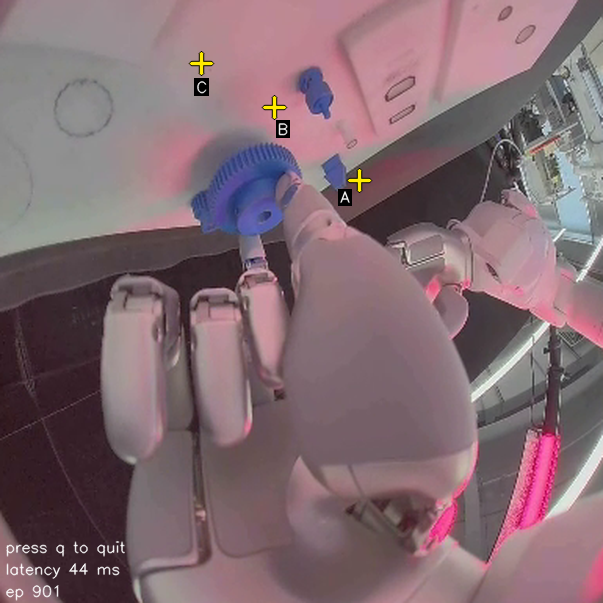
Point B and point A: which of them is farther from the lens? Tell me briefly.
Looks like point A.
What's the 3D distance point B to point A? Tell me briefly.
Approximately 9.5 in.
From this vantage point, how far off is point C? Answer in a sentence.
It's 2.2 in away.
